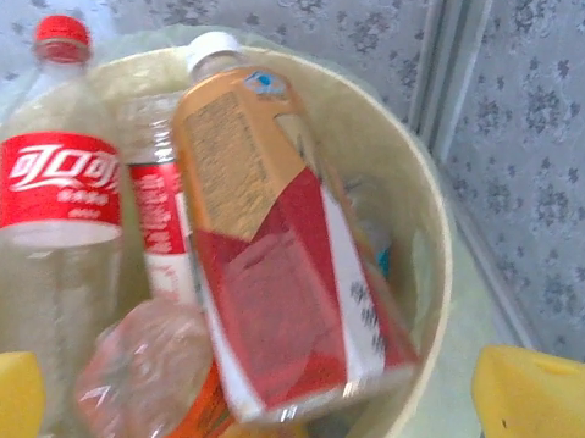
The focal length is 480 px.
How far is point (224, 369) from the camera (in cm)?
16.9
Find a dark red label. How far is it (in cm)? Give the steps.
Pixel: (58, 176)
Edges: (56, 131), (58, 218)
Size in pixels = sqrt((58 - 56)^2 + (218 - 131)^2) = 87 px
True size: about 4.3 cm
Depth = focal length * true size / size in pixels = 480 * 4.3 / 87 = 23.7 cm
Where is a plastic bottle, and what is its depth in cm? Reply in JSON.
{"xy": [152, 405], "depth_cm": 18.0}
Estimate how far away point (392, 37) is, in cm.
49.5
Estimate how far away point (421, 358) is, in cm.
17.5
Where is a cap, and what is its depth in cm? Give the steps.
Pixel: (215, 42)
Edges: (186, 57), (233, 38)
Size in pixels = sqrt((233 - 186)^2 + (57 - 38)^2) = 51 px
True size: about 2.6 cm
Depth = focal length * true size / size in pixels = 480 * 2.6 / 51 = 24.5 cm
